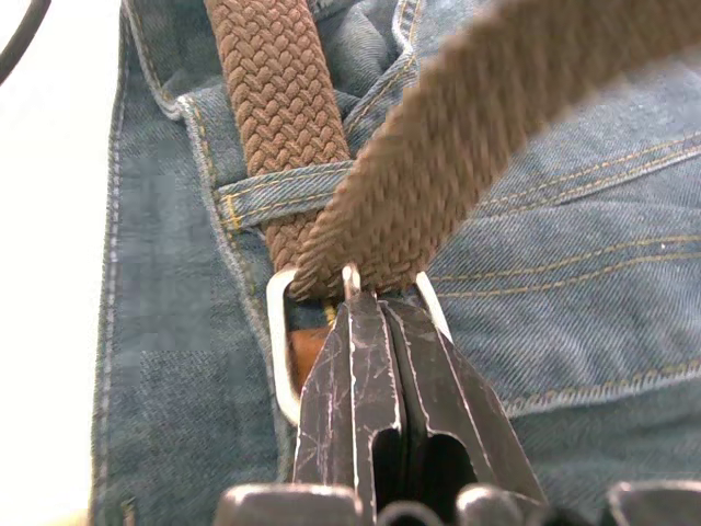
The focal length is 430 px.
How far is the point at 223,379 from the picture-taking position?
9.9 cm

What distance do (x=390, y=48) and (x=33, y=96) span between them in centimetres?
11.6

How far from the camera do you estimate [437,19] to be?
16.7cm

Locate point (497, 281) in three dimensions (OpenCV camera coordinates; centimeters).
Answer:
(4.0, 0.6, 11.8)

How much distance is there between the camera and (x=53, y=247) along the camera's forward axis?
0.347ft

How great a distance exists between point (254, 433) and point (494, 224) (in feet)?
0.28

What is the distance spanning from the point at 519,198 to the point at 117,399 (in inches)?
4.81

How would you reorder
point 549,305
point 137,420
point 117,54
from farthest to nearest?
point 117,54 → point 549,305 → point 137,420

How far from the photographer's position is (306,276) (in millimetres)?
100

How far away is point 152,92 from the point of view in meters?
0.14

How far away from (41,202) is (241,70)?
6.5 centimetres

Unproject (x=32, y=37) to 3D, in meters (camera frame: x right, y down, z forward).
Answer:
(-0.106, -0.074, 0.141)

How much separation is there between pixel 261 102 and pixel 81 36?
0.252 feet

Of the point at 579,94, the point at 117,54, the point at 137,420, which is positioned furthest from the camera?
the point at 117,54

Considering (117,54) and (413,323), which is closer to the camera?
(413,323)

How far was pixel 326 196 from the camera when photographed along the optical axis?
4.46 inches

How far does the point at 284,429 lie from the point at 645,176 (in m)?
0.14

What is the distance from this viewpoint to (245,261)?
0.371ft

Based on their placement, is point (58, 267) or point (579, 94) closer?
point (579, 94)

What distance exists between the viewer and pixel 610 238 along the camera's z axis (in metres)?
0.13

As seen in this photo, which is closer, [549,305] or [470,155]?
[470,155]

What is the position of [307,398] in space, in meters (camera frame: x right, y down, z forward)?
(-0.007, 0.020, 0.064)

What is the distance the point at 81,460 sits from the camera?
3.35 inches
